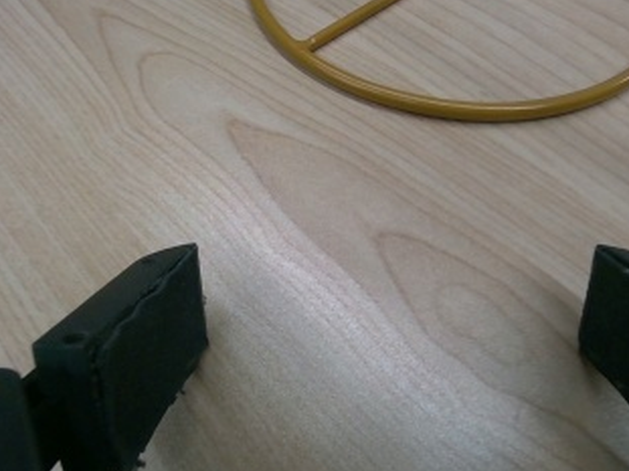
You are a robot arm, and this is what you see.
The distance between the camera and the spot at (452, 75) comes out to fourteen centimetres.
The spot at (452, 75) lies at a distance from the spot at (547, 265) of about seven centimetres.
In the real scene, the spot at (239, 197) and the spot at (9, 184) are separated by seven centimetres, point to point.
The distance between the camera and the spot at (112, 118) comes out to fourteen centimetres.
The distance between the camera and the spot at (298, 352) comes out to eleven centimetres.
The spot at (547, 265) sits eleven centimetres from the camera.
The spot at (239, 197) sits thirteen centimetres from the camera.
